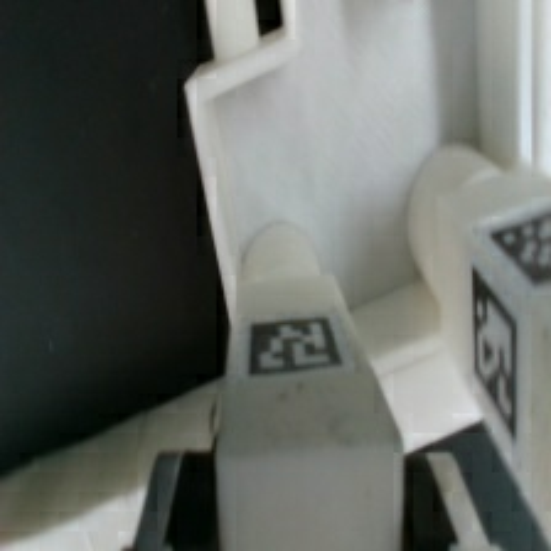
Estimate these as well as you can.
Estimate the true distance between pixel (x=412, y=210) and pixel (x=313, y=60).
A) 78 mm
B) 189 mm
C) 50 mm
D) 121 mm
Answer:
C) 50 mm
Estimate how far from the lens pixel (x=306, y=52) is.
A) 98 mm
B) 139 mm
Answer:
B) 139 mm
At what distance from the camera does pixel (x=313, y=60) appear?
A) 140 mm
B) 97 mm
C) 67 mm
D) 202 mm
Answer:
A) 140 mm
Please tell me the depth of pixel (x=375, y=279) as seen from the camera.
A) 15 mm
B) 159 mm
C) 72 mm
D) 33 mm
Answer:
B) 159 mm
